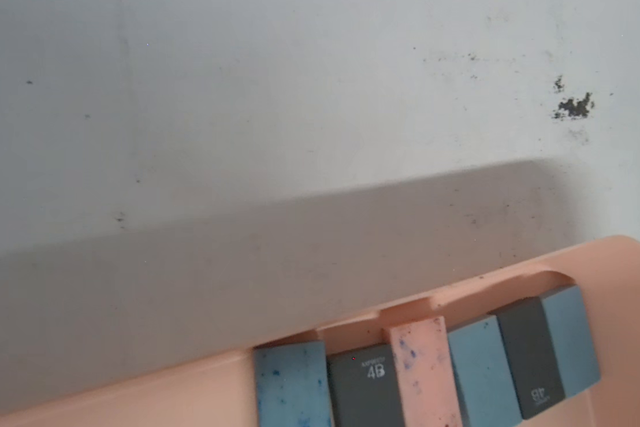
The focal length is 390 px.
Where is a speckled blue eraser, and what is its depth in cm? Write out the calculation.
Pixel: (292, 386)
Edge pixels: (259, 419), (330, 413)
Span in the image = sqrt((330 - 259)^2 + (419 - 413)^2) = 71 px
Physical span: about 2.4 cm
Distance from the camera = focal length * physical span / span in the image = 390 * 2.4 / 71 = 13.2 cm
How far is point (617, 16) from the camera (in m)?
0.217
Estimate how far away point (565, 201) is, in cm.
19.6
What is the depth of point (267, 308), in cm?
14.3
